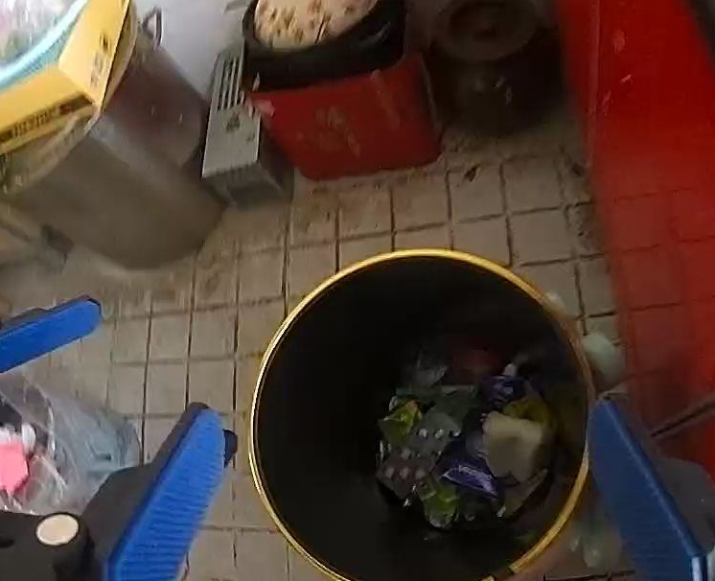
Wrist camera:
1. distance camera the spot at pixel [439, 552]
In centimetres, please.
Around 48.4 centimetres.
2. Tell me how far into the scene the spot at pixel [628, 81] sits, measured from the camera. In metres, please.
Around 0.431 metres.
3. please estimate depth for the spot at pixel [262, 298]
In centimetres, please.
Around 103.5 centimetres.
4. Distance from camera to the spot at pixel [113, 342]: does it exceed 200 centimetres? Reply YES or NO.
NO.
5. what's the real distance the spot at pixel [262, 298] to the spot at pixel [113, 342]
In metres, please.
Around 0.349 metres.
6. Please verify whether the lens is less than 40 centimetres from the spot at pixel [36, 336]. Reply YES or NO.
YES.
